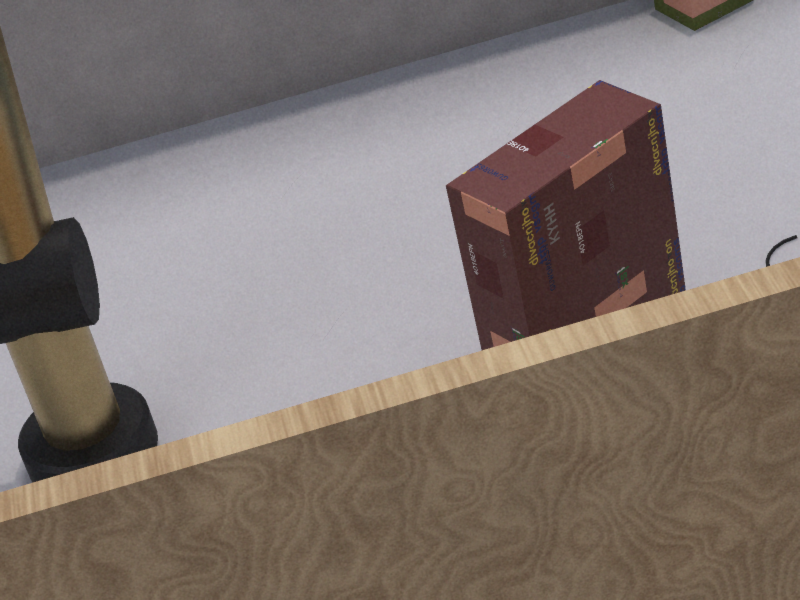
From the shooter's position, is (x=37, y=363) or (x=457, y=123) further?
(x=457, y=123)

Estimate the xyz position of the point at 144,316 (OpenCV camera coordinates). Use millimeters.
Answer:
(-224, 14, 1741)

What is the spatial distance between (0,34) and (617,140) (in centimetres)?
45.3

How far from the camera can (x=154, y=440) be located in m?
1.589

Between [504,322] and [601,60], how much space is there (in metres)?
0.532

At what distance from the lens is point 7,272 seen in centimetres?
145.8

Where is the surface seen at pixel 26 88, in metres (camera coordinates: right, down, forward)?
(-0.360, -0.204, 1.916)

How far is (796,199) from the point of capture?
169.2 cm

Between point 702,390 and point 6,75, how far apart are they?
0.703m

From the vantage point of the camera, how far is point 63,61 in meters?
1.908

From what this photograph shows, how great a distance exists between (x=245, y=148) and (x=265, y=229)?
143 mm

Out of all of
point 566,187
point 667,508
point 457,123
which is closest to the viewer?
point 667,508

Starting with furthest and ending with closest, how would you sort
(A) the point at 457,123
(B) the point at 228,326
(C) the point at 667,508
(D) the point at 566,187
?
(A) the point at 457,123, (B) the point at 228,326, (D) the point at 566,187, (C) the point at 667,508

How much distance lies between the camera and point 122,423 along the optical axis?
1.575 m

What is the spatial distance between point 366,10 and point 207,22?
0.156m

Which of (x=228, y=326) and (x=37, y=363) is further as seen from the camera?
(x=228, y=326)

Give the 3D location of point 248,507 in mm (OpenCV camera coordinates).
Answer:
(-68, 94, 898)

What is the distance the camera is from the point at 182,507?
89.0 cm

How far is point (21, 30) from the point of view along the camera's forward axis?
188.0cm

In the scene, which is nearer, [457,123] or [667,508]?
[667,508]

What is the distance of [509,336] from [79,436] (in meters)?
0.350

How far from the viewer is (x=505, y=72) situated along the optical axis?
76.43 inches

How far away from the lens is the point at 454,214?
1.439m
